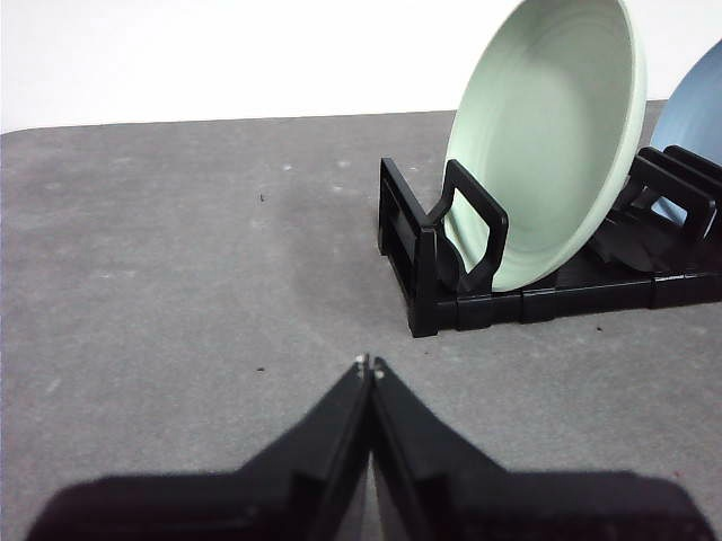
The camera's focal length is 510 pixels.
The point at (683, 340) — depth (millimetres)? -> approx. 323 mm
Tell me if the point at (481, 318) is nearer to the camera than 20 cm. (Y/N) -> N
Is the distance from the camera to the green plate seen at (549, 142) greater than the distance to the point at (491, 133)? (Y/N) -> N
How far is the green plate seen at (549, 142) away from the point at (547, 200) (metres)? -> approx. 0.04 m
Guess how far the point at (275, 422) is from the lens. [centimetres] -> approx. 27 cm
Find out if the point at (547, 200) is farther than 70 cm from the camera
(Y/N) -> N
